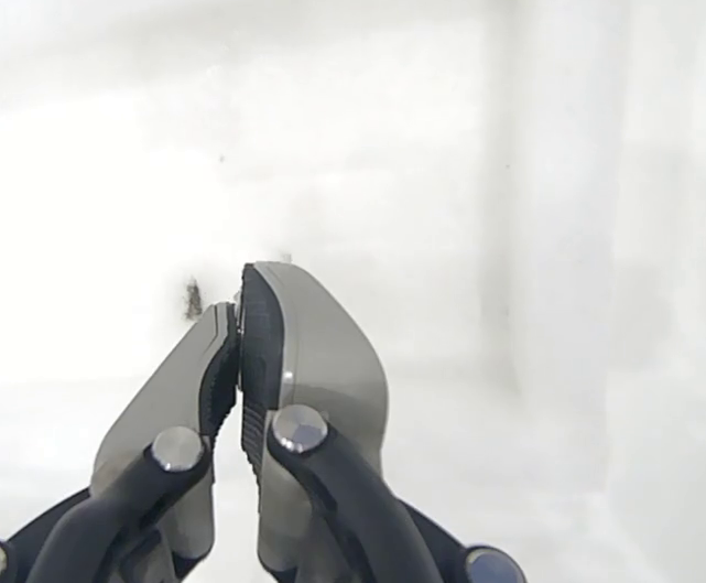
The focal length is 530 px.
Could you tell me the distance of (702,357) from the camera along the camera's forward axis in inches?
7.57

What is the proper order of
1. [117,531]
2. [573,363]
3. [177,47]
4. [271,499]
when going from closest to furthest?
[117,531] → [271,499] → [177,47] → [573,363]

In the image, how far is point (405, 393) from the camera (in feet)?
0.644

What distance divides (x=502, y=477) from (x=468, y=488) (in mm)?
15

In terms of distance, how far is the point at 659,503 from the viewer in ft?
0.707

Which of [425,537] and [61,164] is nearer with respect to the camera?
[425,537]

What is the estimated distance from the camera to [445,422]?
0.663ft

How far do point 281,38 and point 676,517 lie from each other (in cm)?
22.7

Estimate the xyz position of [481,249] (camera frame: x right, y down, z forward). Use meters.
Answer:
(0.038, -0.013, 0.174)

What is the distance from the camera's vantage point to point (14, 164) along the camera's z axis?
0.182 meters

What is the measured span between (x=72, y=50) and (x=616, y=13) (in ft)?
0.548

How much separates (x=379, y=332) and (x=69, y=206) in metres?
0.124

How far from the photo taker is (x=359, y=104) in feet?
0.531

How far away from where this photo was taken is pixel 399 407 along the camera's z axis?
0.655 ft

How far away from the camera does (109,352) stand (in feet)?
0.671

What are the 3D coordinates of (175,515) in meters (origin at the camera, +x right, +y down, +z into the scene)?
(-0.027, 0.034, 0.075)

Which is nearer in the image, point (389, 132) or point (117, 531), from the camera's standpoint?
point (117, 531)

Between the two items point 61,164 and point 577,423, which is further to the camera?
point 577,423

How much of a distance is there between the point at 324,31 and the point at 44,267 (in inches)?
5.53

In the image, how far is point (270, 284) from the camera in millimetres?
113

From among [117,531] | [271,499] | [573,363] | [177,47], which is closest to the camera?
[117,531]

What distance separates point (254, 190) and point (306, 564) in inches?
4.76

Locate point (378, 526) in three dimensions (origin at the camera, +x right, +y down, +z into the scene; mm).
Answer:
(3, 31, 70)
